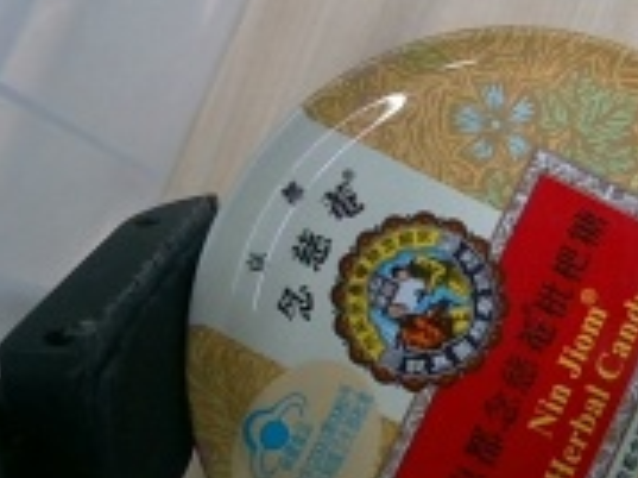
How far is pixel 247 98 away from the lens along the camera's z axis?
0.205m

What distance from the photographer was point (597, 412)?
75mm

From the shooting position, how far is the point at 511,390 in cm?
7.7

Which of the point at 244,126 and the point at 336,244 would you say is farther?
the point at 244,126

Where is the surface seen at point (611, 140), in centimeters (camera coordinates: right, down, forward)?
(2.9, -1.0, 7.4)

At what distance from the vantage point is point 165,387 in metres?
0.084

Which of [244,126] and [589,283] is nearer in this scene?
[589,283]

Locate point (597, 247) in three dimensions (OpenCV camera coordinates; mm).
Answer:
(28, 1, 75)

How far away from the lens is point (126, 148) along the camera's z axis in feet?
0.680

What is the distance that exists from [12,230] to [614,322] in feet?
0.562

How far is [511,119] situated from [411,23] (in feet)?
0.436

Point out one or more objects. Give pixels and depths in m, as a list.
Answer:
- candy tin [515,333]: 0.076 m

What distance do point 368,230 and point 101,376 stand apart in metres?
0.028

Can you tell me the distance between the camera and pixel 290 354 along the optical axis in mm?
81

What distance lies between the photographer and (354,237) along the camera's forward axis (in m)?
0.080

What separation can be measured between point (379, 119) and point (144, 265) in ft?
0.093

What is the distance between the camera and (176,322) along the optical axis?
0.087 m

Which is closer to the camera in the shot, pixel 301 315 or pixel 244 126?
pixel 301 315
